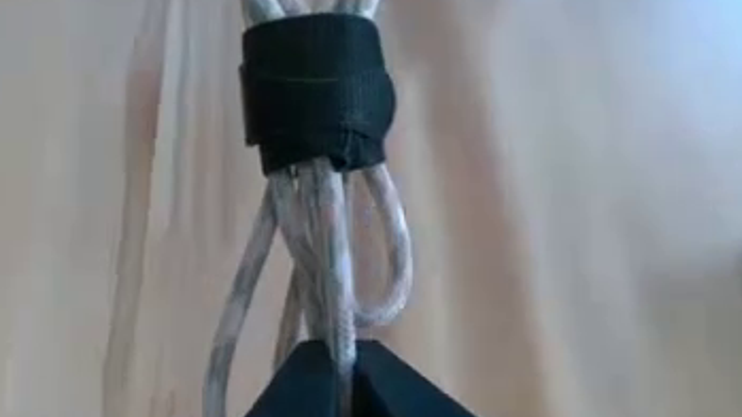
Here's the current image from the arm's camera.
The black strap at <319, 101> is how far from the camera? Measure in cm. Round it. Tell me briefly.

The z-distance from the camera to the black strap at <319, 101> is 10 centimeters.

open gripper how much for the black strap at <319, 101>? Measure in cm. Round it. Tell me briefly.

In reality, the black strap at <319, 101> is 2 centimeters wide.

